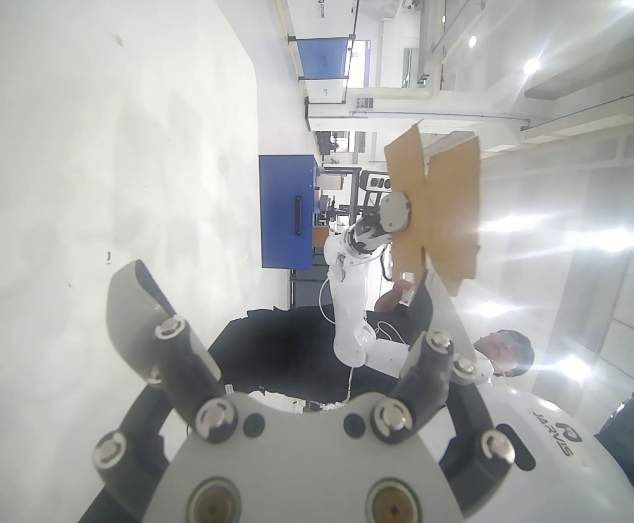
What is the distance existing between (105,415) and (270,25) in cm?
412.6

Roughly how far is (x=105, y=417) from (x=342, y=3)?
4733 mm

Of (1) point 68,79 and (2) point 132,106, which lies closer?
(1) point 68,79

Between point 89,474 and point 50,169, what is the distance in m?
0.26

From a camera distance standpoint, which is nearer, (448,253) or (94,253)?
(94,253)

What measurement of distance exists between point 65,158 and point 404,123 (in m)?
7.08

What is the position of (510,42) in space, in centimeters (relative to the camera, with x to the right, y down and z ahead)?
(417.6, -449.5, 429.2)

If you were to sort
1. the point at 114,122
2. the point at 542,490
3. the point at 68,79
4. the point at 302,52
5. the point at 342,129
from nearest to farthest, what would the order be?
the point at 68,79 < the point at 114,122 < the point at 542,490 < the point at 302,52 < the point at 342,129

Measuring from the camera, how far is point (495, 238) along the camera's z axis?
6.13 meters

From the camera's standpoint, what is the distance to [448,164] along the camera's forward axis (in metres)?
0.26

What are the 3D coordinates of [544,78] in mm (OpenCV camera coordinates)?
(4878, -3777, 4305)

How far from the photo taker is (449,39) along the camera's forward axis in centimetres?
469.5

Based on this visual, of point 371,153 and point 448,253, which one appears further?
point 371,153

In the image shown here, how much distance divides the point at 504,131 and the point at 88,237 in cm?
792.4

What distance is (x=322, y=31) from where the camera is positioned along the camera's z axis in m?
3.65

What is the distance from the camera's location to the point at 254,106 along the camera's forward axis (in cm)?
61.3

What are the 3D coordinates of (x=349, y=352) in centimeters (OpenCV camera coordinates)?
(11.6, 25.4, 65.7)

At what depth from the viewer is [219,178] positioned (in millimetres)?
436

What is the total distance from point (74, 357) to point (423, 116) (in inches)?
285.35

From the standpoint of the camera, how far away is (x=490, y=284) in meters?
6.31

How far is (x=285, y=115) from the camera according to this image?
159.82 inches

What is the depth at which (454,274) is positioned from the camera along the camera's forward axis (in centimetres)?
26.0

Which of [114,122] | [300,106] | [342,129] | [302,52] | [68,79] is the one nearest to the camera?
[68,79]
